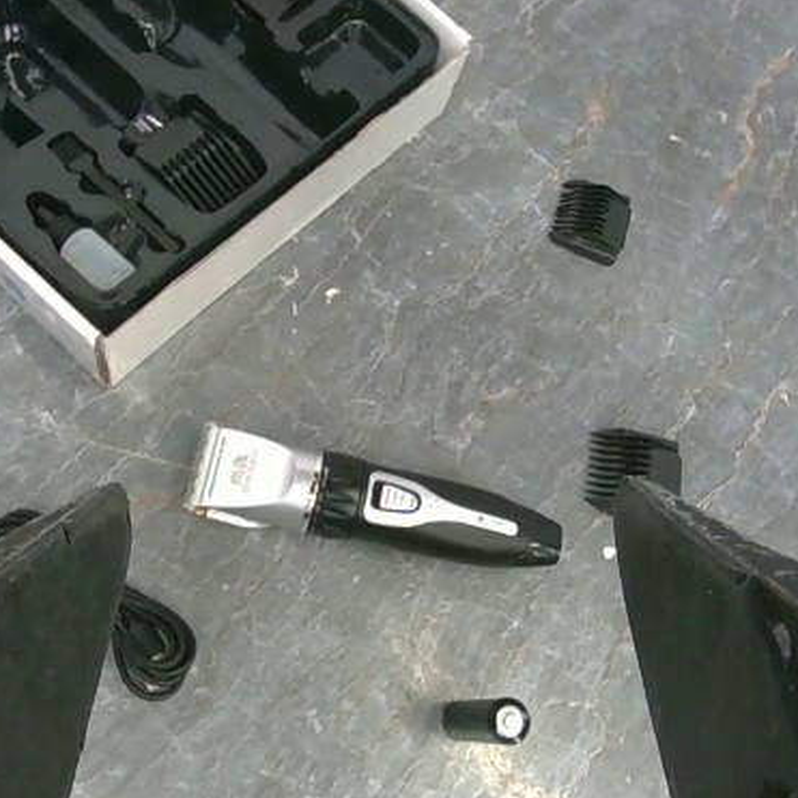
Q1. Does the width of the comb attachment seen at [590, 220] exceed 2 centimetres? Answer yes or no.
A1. yes

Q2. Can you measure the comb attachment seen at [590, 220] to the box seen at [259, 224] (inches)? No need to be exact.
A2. Roughly 8 inches.

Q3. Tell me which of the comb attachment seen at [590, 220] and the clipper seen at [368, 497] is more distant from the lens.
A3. It's the comb attachment.

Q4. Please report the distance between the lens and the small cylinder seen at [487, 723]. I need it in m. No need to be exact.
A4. I'd say 0.34 metres.

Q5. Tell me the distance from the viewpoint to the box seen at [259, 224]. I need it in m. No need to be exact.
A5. Somewhere near 0.42 metres.

